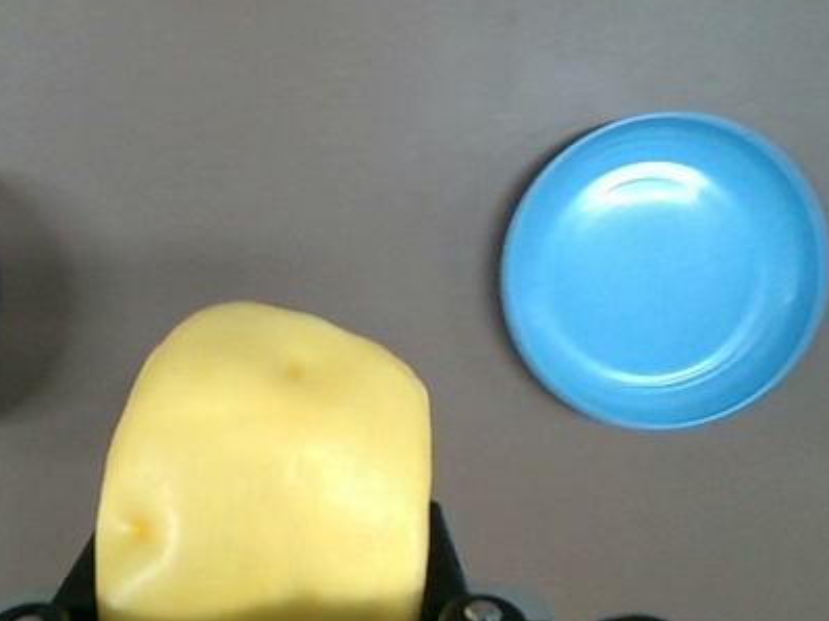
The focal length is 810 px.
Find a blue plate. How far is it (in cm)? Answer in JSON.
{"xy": [670, 268], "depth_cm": 51.2}
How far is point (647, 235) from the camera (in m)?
0.511
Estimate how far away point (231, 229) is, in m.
0.527
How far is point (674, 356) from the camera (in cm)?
51.6
